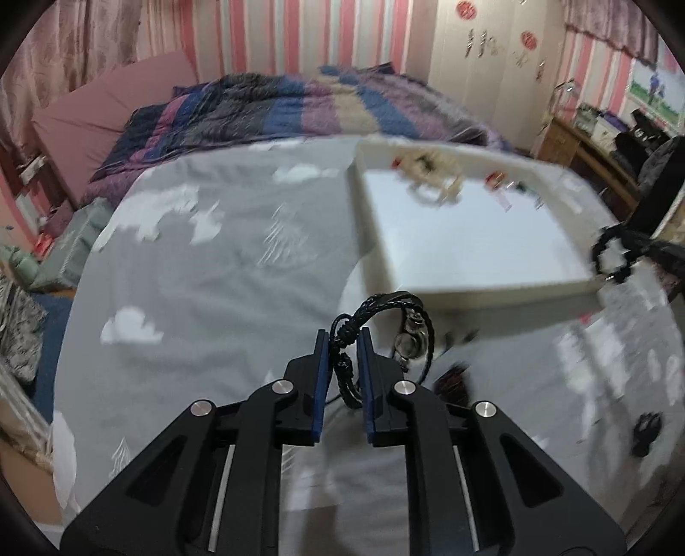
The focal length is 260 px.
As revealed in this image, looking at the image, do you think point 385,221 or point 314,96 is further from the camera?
point 314,96

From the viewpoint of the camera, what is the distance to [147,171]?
338mm

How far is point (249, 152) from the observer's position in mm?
353

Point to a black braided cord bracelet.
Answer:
(429, 338)

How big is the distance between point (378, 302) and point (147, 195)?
36.3 cm

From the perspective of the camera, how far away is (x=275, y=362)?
175 millimetres

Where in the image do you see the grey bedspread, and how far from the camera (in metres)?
(214, 299), 0.202 metres

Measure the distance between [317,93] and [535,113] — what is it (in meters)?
2.486

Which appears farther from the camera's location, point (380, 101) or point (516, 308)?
point (380, 101)

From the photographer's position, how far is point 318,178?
315 mm

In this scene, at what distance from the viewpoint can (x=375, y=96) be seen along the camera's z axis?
51.12 inches

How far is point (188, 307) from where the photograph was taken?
0.638 feet

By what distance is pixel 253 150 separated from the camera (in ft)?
1.176

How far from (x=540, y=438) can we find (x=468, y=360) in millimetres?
101

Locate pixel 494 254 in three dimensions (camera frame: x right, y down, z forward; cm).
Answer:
(16.7, -2.1, 25.5)

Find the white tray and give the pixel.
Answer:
(471, 295)

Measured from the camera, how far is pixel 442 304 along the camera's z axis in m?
0.197

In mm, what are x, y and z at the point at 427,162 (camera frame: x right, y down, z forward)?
(113, -147, 318)

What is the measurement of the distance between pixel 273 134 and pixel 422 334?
3.355ft

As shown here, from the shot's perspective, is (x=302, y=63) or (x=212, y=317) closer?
(x=212, y=317)
